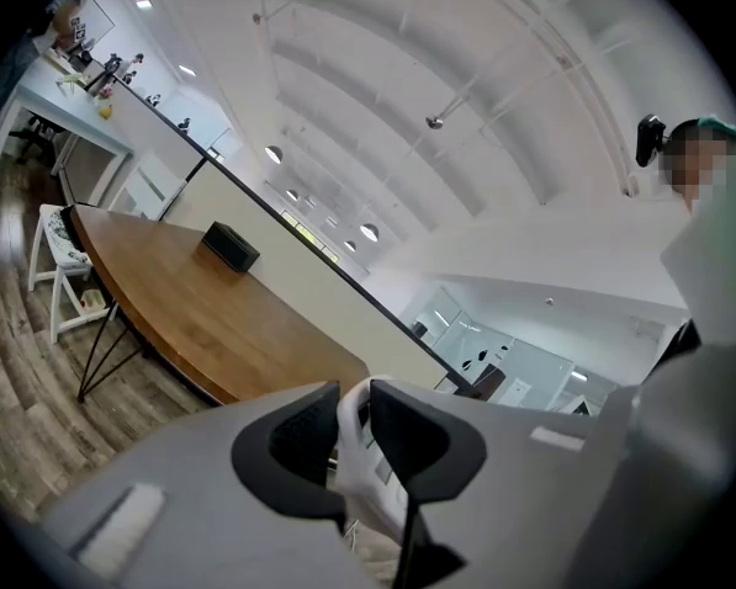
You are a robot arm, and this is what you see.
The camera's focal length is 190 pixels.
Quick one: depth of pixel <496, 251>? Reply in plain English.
It's 2.39 metres away.

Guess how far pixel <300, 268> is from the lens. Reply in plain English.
The depth is 0.80 metres.

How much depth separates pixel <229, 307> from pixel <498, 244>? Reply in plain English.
Around 2.00 metres, I think.

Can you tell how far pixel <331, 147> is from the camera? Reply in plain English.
I'd say 3.88 metres.

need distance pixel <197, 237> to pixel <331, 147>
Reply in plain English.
Roughly 4.80 metres.

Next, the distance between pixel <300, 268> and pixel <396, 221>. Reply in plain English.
That's roughly 4.91 metres.

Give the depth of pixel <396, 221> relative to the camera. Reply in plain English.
Depth: 5.14 metres.

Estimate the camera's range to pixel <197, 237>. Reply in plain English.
I'd say 0.56 metres.

